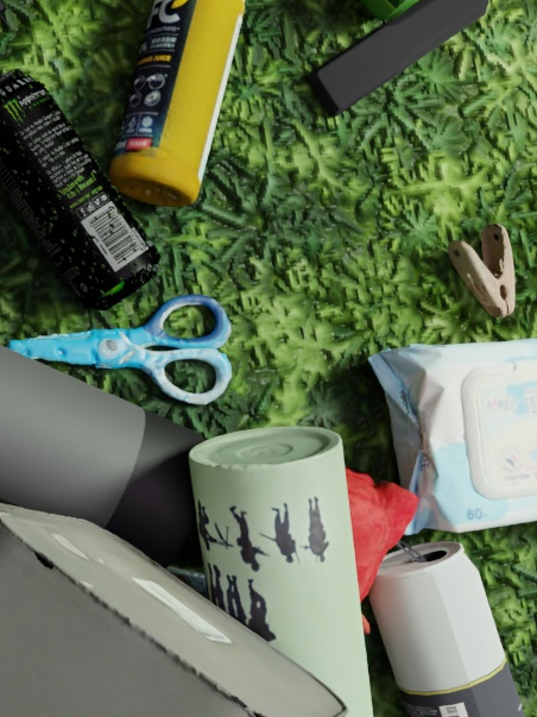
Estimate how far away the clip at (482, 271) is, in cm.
68.5
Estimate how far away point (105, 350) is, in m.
0.63
